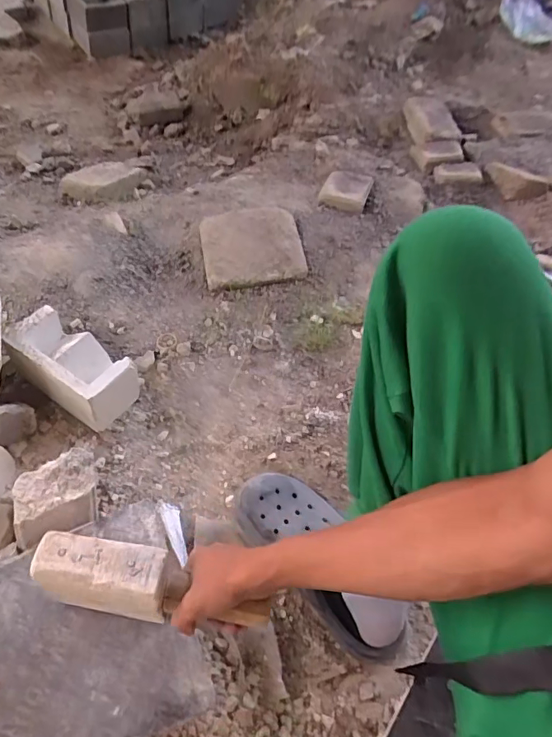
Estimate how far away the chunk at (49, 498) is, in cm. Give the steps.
Opposite edges: (12, 515), (98, 477)
True span ≈ 12.7 cm
Apparent span = sqrt((98 - 12)^2 + (515 - 477)^2) = 94 px
Focal length ≈ 470 px
Distance = focal length * true span / apparent span = 470 * 12.7 / 94 = 63.5 cm
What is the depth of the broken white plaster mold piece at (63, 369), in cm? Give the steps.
Opposite edges: (16, 322), (128, 409)
True span ≈ 23.5 cm
Apparent span = sqrt((128 - 16)^2 + (409 - 322)^2) = 142 px
Distance = focal length * true span / apparent span = 470 * 23.5 / 142 = 77.8 cm
